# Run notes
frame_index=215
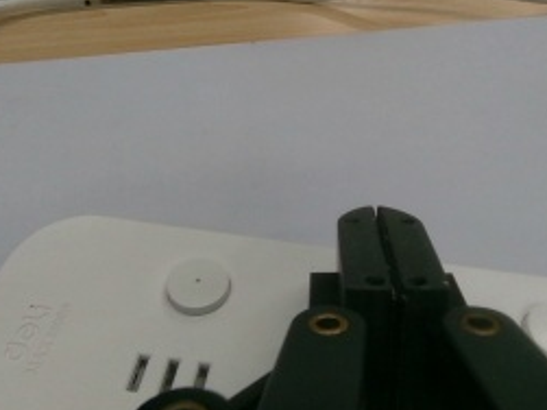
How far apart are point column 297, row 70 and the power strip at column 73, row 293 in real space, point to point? around 6.2 inches
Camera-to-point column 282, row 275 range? around 4.5 inches
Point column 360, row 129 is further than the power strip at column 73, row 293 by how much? around 3.6 inches
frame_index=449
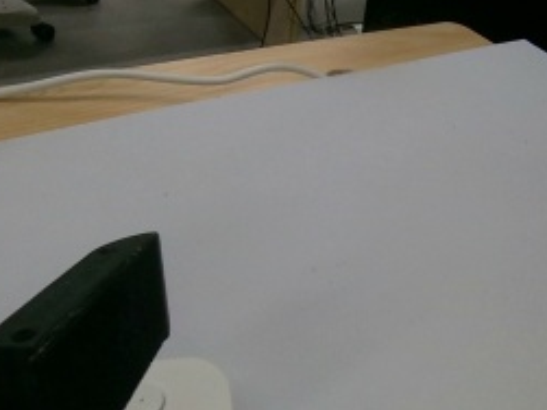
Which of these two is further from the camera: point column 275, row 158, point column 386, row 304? point column 275, row 158
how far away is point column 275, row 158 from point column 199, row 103 around 3.1 inches
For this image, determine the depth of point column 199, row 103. around 14.3 inches
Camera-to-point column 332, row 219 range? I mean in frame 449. around 11.4 inches
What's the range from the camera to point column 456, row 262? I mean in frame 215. around 6.1 inches
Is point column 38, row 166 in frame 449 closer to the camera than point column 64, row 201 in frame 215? no
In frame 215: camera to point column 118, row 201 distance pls around 6.8 inches
